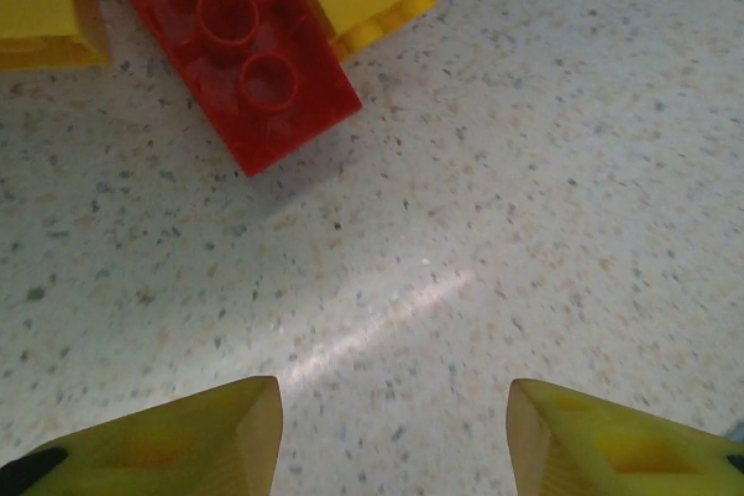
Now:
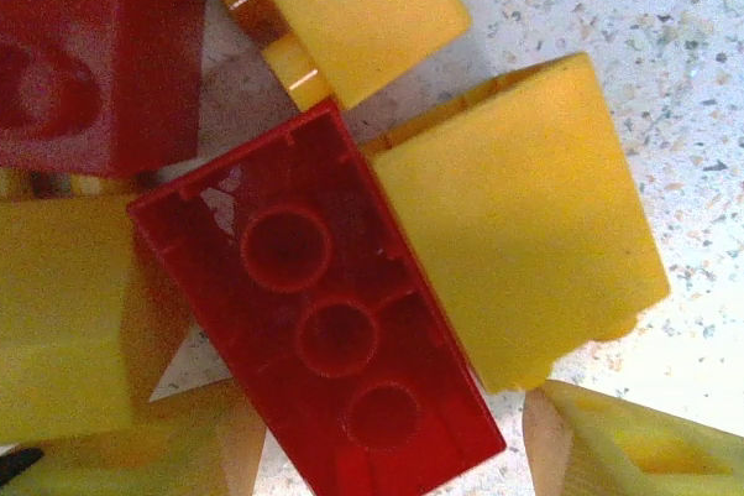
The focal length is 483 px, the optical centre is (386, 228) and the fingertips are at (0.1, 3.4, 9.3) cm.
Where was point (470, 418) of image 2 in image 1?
[334, 82]
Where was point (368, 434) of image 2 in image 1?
[261, 93]
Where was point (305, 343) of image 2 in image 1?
[204, 14]
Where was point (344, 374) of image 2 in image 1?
[237, 40]
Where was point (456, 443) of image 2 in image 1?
[326, 102]
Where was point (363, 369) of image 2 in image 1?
[250, 39]
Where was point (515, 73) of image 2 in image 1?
out of view
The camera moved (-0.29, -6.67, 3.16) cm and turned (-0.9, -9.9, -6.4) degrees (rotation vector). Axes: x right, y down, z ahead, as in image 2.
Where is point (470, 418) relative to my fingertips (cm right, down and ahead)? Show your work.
Match in image 1: (334, 82)
Lens distortion: small
Corrected for the turn = (334, 82) rotated by (0.9, 9.9, 6.4) degrees = (435, 74)
Disparity in y = 74 - 418 = -344 px
Pixels from centre = 74 - 228 = -154 px
Depth = (focal length * move down - pixels from centre * move ahead) / disparity = (483 * (-6.67) - (-154) * 3.16) / (-344) = (-3221.61 - (-486.64)) / (-344) = -2734.97 / (-344) = 8.0 cm
Right of the camera = (x - centre x) * depth / focal length = (470 - 386) * 8.0 / 483 = 1.4 cm
Down from the camera = (y - centre y) * depth / focal length = (418 - 228) * 8.0 / 483 = 3.1 cm
From the fingertips = (right, down, depth) - fingertips = (1.4, 3.1, 8.0) - (0.1, 3.4, 9.3) = (1.3, -0.3, -1.3) cm
Is that point where the fingertips would close? yes
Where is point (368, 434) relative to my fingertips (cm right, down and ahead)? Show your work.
Match in image 1: (261, 93)
Lens distortion: small
Corrected for the turn = (261, 93) rotated by (0.9, 9.9, 6.4) degrees = (362, 80)
Disparity in y = 80 - 434 = -354 px
Pixels from centre = 80 - 228 = -148 px
Depth = (focal length * move down - pixels from centre * move ahead) / disparity = (483 * (-6.67) - (-148) * 3.16) / (-354) = (-3221.61 - (-467.68)) / (-354) = -2753.93 / (-354) = 7.8 cm
Right of the camera = (x - centre x) * depth / focal length = (368 - 386) * 7.8 / 483 = -0.3 cm
Down from the camera = (y - centre y) * depth / focal length = (434 - 228) * 7.8 / 483 = 3.3 cm
From the fingertips = (right, down, depth) - fingertips = (-0.3, 3.3, 7.8) - (0.1, 3.4, 9.3) = (-0.4, -0.1, -1.5) cm
Is that point where the fingertips would close? yes
